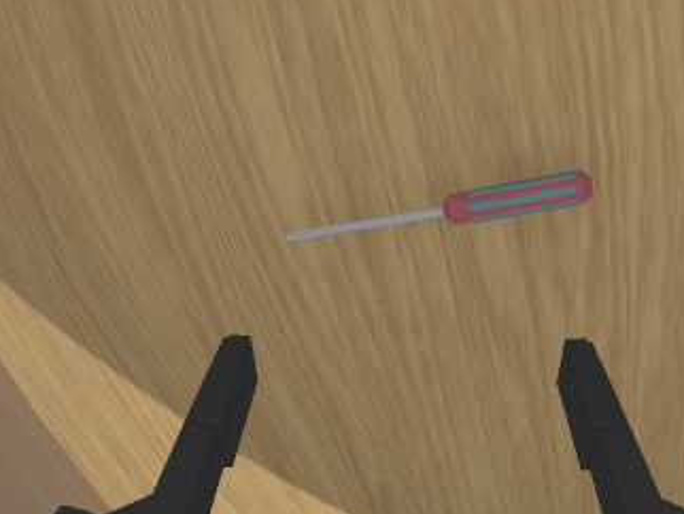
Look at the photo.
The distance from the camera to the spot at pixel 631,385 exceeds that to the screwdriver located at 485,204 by 3.9 cm.
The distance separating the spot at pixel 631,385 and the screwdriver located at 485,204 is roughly 11.3 cm.
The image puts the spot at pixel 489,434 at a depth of 27.8 cm.
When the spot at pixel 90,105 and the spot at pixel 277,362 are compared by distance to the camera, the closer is the spot at pixel 90,105.
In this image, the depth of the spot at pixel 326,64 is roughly 19.9 cm.
